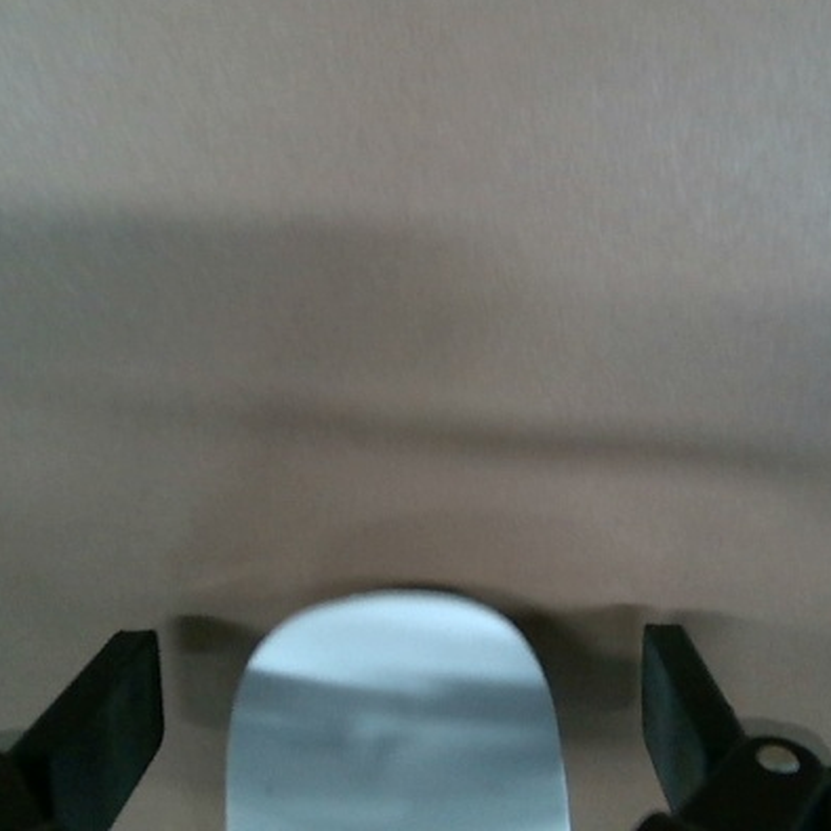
Measured from the camera, the mouse seen at [400, 716] is 14.6 centimetres away.
